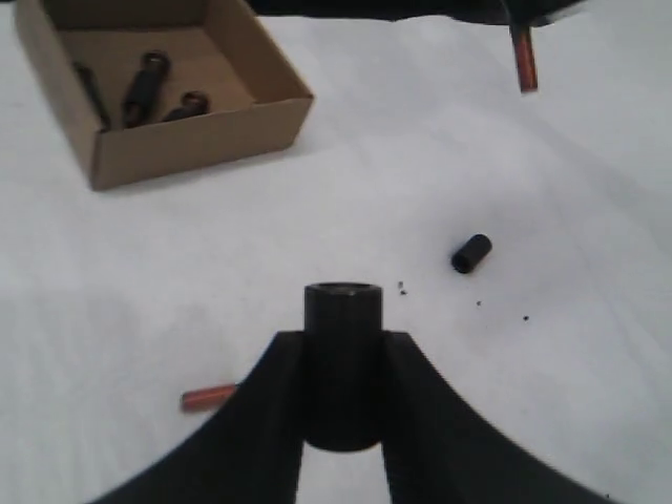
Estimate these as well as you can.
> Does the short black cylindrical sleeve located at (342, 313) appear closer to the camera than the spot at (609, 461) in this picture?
Yes
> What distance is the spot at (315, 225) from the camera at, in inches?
Its depth is about 14.1 in.
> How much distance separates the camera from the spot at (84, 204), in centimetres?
Close to 30.0 cm.
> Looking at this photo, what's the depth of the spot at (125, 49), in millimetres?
About 385 mm from the camera.
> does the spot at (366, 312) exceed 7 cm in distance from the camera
Yes
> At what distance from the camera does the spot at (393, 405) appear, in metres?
About 0.097 m.
